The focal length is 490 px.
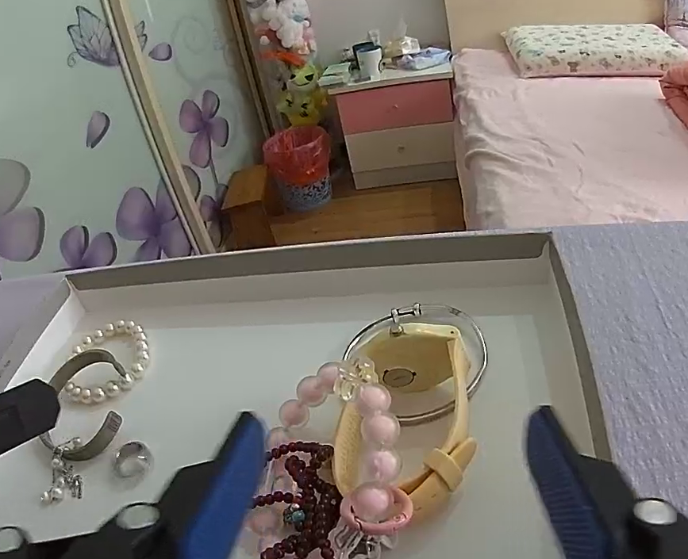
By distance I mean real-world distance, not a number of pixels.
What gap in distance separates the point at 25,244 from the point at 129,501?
37.75 inches

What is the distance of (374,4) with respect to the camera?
183.8 centimetres

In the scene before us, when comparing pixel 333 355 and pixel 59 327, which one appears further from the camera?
pixel 59 327

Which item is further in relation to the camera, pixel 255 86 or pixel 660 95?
pixel 255 86

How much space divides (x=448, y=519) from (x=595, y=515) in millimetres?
107

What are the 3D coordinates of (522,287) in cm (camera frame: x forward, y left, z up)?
(24.6, -9.4, -0.4)

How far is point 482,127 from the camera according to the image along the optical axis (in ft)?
3.994

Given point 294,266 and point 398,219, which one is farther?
point 398,219

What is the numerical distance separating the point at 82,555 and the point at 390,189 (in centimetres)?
192.4

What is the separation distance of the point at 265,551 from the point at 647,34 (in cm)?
199.3

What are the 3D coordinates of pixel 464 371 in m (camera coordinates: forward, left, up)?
(0.185, -0.047, -0.036)

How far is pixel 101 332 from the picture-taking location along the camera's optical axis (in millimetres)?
300

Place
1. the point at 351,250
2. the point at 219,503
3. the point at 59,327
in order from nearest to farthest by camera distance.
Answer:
the point at 219,503
the point at 351,250
the point at 59,327

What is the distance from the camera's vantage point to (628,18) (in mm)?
1578

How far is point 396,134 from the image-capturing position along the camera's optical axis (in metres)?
1.830

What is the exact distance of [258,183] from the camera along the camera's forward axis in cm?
177.3

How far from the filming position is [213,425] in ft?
0.740

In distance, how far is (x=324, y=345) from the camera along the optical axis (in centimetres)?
25.1

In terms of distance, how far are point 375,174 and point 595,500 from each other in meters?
1.937

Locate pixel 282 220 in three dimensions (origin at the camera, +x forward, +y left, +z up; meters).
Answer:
(1.925, 0.247, 0.232)

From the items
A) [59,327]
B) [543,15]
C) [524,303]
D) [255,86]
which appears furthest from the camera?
[255,86]

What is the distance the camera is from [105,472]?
0.701 ft

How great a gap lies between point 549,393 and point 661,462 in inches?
2.32
